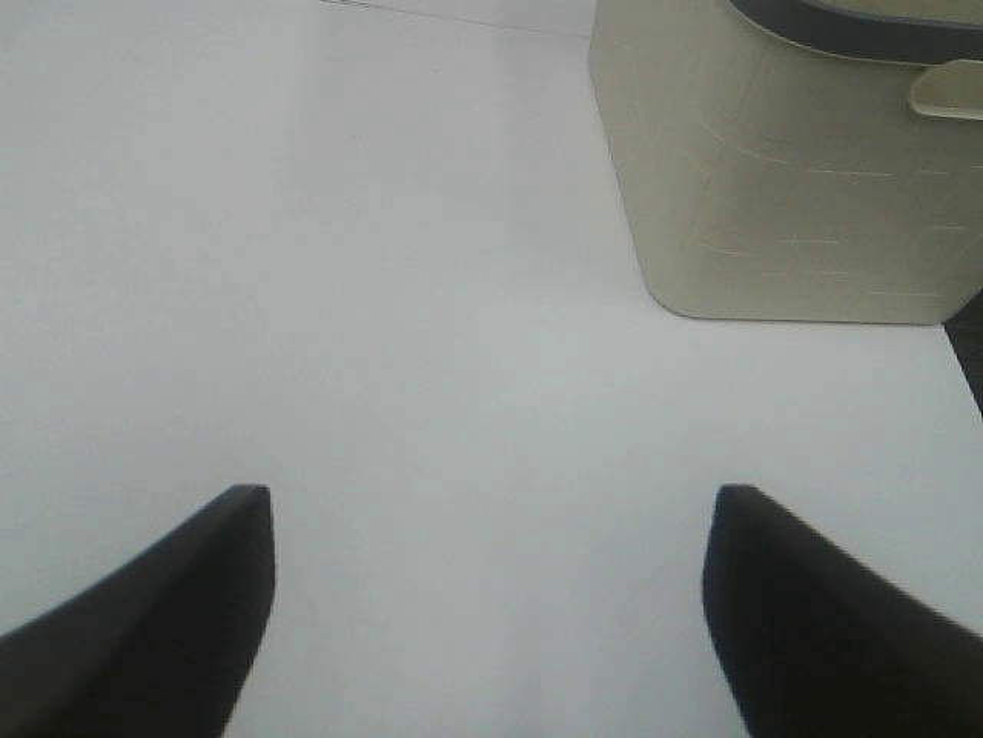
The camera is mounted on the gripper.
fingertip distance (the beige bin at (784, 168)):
318mm
